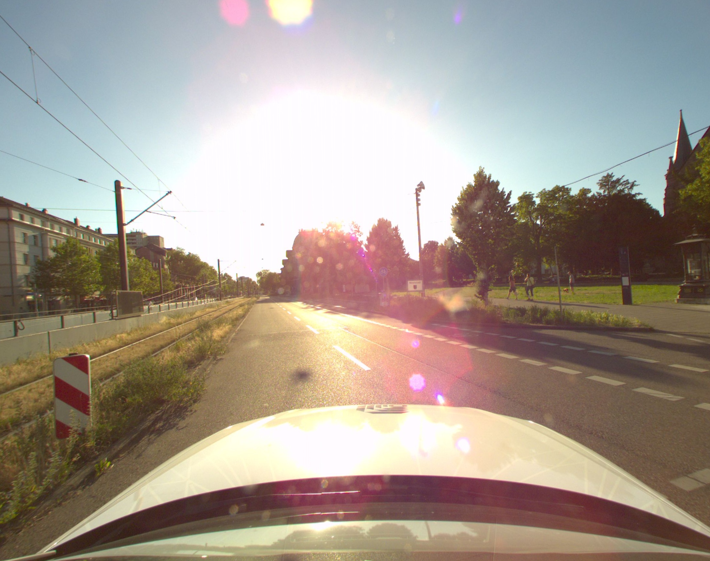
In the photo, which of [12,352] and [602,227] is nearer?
[12,352]

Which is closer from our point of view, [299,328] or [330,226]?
[299,328]

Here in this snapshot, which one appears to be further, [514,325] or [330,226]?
[330,226]

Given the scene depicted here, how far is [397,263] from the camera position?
27903 millimetres

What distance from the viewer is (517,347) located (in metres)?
7.48

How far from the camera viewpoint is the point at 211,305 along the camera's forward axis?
3527 cm

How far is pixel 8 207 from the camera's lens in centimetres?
5235

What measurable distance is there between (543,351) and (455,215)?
10.5 metres

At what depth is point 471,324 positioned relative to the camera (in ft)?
40.2

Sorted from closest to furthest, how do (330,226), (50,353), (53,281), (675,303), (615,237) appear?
(50,353) → (675,303) → (615,237) → (53,281) → (330,226)

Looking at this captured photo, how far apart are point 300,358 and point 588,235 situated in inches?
1884

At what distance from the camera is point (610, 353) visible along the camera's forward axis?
6.27 metres

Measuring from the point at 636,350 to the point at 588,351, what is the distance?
1.01m

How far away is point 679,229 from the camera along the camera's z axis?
3365cm

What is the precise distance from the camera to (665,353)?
6048 mm

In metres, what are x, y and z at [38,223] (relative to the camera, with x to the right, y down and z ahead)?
(-54.07, -9.54, 58.17)

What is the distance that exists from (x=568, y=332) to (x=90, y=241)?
303ft

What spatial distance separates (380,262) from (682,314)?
20248 mm

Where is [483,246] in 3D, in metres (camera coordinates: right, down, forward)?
(6.37, -1.68, 14.91)

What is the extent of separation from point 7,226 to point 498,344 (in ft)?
238

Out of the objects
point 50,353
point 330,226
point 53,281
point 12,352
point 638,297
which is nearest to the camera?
point 12,352

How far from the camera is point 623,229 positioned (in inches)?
1543

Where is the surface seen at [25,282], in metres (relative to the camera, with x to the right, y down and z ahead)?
(-51.95, 0.33, 53.54)
